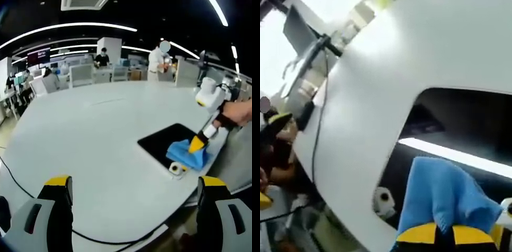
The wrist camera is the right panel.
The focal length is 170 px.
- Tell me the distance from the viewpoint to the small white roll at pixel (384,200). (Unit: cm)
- ~16.7 centimetres
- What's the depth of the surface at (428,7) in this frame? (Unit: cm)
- ~36.1 centimetres
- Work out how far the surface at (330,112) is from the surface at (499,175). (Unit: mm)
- ~367 millimetres
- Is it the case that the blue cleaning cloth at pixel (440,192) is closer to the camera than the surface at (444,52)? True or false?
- True
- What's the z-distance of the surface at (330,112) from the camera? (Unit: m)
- ~0.388 metres
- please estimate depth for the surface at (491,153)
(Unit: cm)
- ~11.5 centimetres
